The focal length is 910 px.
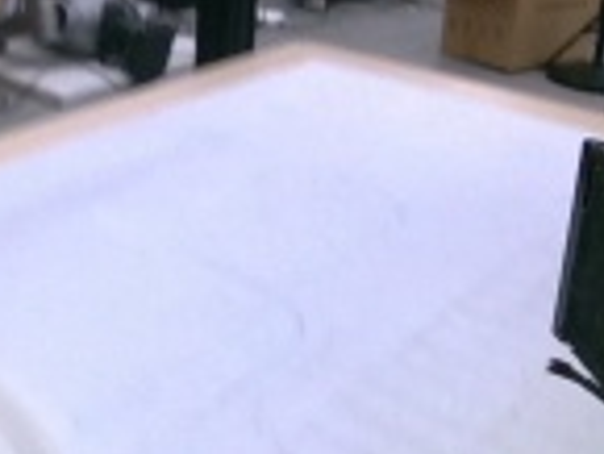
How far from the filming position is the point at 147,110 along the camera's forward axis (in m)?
0.62

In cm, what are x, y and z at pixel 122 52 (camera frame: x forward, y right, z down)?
(261.2, -53.0, -51.8)

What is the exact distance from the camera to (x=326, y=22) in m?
3.48

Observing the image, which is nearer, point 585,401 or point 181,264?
point 585,401

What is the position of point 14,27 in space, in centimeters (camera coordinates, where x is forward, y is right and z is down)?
(265.2, -88.2, -61.5)

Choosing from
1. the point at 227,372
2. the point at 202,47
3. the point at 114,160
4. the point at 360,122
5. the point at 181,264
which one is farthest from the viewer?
the point at 202,47

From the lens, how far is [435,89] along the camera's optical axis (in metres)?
0.71

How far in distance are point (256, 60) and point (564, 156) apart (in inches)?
10.31

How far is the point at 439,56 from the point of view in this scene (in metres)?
3.21

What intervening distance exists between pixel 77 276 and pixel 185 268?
0.05m

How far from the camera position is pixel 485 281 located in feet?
1.49

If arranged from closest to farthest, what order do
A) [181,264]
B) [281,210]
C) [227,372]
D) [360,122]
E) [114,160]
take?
[227,372]
[181,264]
[281,210]
[114,160]
[360,122]

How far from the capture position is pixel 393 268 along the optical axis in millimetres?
454

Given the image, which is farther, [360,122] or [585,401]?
[360,122]

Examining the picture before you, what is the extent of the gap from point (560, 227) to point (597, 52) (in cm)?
275.6

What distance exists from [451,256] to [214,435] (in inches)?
7.35

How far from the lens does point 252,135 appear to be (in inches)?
23.29

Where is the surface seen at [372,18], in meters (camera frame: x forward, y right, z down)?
(3.614, 0.268, -0.822)

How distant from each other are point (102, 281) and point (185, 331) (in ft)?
0.18

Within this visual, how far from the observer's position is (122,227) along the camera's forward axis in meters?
0.46

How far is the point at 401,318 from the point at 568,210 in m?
0.17

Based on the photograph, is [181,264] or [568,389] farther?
[181,264]

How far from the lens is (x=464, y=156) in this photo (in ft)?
1.94
